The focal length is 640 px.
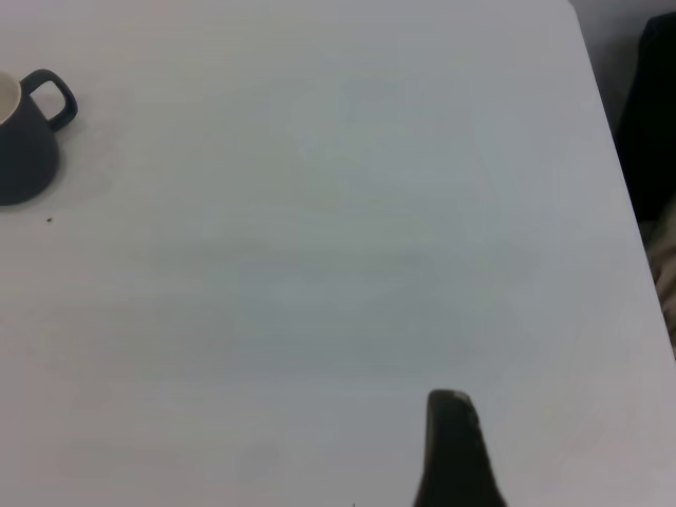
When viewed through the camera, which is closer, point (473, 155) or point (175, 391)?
point (175, 391)

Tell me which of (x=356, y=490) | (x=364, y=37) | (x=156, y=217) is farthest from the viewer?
(x=364, y=37)

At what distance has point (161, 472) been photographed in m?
0.45

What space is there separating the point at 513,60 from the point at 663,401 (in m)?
0.35

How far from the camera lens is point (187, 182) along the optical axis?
56.9cm

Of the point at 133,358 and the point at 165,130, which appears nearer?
the point at 133,358

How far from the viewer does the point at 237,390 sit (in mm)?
476

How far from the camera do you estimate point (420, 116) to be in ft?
1.99

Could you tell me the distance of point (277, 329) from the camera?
500 mm

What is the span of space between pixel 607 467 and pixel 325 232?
27.5 centimetres

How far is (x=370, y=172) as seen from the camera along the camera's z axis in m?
0.57

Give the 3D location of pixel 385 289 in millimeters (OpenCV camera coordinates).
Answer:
(43, 25, 517)

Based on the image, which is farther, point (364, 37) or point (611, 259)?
point (364, 37)

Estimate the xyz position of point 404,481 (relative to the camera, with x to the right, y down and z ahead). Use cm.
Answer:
(4.9, 15.3, 44.6)

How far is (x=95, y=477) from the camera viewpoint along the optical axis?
44.5cm

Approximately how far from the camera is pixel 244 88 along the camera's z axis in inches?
24.52

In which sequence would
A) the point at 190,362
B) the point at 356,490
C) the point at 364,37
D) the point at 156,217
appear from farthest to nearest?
the point at 364,37 → the point at 156,217 → the point at 190,362 → the point at 356,490

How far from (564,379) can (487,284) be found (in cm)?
9.2

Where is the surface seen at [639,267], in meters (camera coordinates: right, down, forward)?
(0.251, 0.007, 0.531)

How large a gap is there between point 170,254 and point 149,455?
0.537 ft

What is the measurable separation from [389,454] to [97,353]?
9.07 inches

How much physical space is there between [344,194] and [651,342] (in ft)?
0.89

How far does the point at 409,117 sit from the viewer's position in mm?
607
